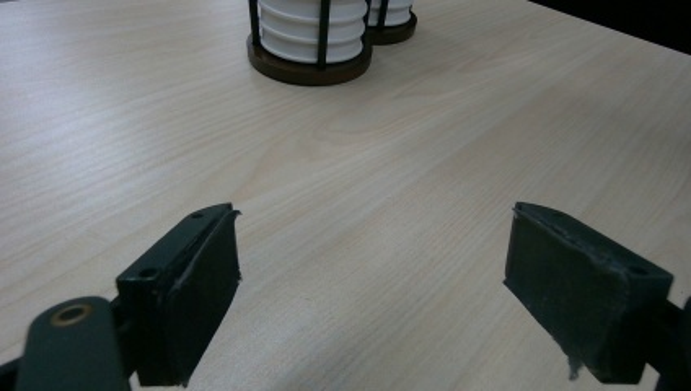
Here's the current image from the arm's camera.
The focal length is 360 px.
Need to know if the spot at 54,245 is further from the camera than the spot at 543,72.
(a) Yes
(b) No
b
I want the one farther from the camera, the spot at 80,250 or the spot at 224,347.
(a) the spot at 224,347
(b) the spot at 80,250
b
The spot at 54,245 and the spot at 543,72: distance?
(a) 32 inches
(b) 15 inches
(c) 65 inches
b
Let me check the distance from the spot at 41,186 to the spot at 80,250.
(a) 1 inch
(b) 4 inches
(c) 2 inches
c
